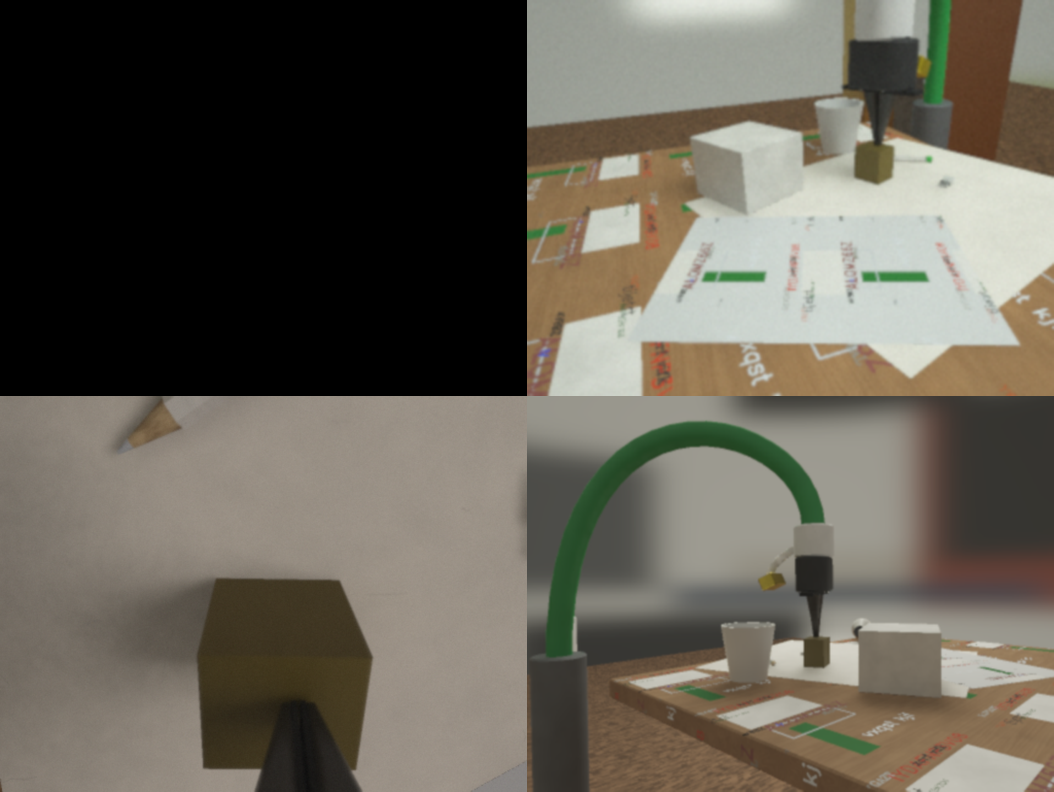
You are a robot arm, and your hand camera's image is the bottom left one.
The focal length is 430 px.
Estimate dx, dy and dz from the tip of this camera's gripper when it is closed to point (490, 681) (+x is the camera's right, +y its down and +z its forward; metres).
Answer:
(0.080, 0.003, 0.058)

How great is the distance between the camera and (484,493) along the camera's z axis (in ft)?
0.45

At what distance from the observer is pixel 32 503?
0.14 m

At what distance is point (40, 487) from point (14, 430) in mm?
17

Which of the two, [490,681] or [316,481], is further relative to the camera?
[490,681]

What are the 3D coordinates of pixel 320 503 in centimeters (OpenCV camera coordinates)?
(1.8, -2.9, 13.7)

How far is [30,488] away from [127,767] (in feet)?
0.39

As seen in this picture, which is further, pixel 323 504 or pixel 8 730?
pixel 8 730

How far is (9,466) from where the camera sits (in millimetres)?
132

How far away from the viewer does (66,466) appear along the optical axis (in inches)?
5.19

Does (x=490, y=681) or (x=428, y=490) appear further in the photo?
(x=490, y=681)

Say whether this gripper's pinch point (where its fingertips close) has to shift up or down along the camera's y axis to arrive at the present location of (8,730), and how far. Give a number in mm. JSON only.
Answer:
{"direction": "down", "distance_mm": 25}

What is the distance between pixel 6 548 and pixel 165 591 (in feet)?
0.18

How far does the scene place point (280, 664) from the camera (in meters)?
0.10

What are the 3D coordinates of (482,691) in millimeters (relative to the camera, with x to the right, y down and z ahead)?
(87, 38, 169)

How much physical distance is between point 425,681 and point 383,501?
0.244 feet

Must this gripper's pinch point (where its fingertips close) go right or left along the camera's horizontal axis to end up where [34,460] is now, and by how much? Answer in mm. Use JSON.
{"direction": "left", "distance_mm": 79}

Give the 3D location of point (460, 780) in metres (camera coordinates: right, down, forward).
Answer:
(0.087, 0.082, 0.189)

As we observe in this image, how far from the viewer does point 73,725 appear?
17.4 centimetres

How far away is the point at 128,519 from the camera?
139mm

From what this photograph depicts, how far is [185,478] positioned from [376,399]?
0.202ft

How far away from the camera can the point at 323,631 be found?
0.12 meters

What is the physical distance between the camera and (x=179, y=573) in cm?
14.7

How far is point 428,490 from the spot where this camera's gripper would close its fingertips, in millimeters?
81
